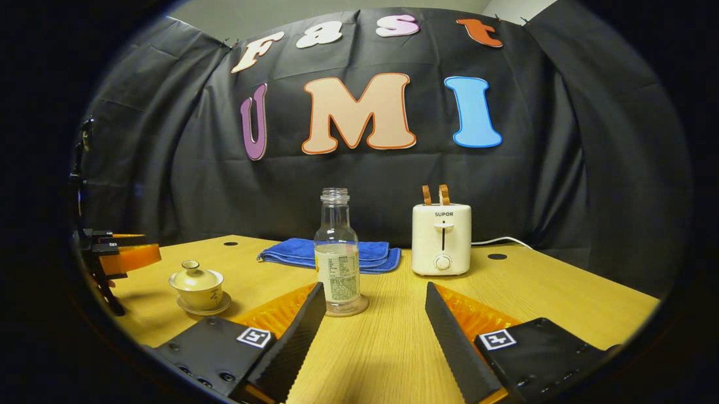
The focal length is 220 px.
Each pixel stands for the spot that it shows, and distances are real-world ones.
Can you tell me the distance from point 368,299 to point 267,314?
0.252 m

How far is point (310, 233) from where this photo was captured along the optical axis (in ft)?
2.305

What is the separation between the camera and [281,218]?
0.726 metres

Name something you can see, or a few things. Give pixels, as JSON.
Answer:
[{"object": "lidded teacup", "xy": [196, 282]}]

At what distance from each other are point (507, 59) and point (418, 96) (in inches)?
17.66

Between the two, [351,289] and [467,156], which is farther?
[467,156]

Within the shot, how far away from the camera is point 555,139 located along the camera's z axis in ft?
1.432

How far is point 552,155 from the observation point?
45.0 centimetres

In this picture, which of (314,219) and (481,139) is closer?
(481,139)

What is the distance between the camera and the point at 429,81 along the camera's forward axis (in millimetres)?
546

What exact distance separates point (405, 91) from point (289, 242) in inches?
25.63

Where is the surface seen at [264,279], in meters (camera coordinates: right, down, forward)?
(-0.201, 0.181, 0.377)

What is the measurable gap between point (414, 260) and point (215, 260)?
0.522 m

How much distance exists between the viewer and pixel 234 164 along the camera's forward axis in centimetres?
76.8

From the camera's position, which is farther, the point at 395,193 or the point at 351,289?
the point at 395,193

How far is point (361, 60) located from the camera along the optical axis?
592 millimetres

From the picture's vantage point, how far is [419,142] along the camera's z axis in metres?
0.578

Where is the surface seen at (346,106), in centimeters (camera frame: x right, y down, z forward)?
(-4.8, -34.5, 60.6)
